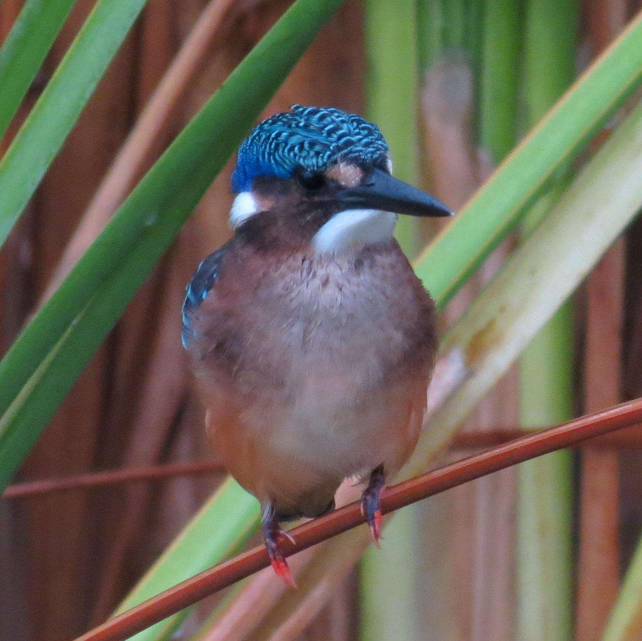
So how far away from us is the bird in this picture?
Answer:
Roughly 24.2 cm from the viewpoint.
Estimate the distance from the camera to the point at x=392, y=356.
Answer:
24.6 cm from the camera.
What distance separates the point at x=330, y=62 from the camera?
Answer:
Approximately 33.3 cm.
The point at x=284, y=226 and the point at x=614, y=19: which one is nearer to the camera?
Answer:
The point at x=284, y=226 is the nearer one.
